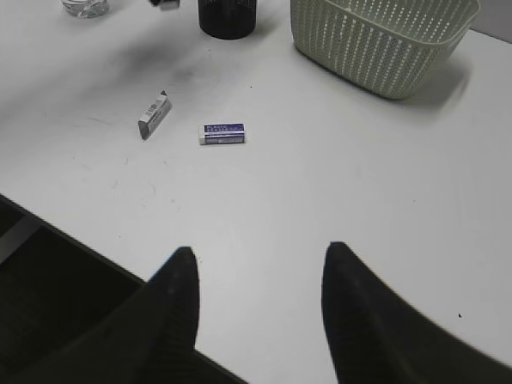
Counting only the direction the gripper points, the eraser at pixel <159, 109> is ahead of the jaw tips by 34.6cm.
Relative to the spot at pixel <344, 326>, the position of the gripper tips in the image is higher.
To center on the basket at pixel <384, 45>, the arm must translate right.
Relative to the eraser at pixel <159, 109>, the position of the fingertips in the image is lower.
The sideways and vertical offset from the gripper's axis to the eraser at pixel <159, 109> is 10.4cm left and 3.4cm down.
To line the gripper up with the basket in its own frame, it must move 2.8cm up.
